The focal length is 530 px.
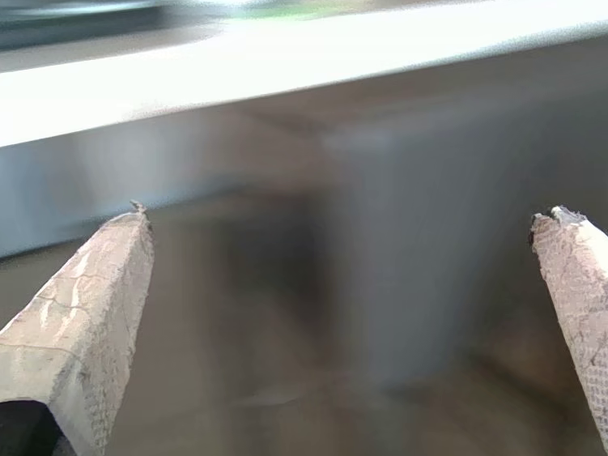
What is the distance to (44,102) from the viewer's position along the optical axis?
29.6 centimetres

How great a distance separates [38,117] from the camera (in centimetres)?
29.6

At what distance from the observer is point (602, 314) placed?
0.11m

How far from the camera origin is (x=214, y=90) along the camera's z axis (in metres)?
0.35

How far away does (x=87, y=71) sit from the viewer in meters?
0.30

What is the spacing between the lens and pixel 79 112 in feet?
1.01
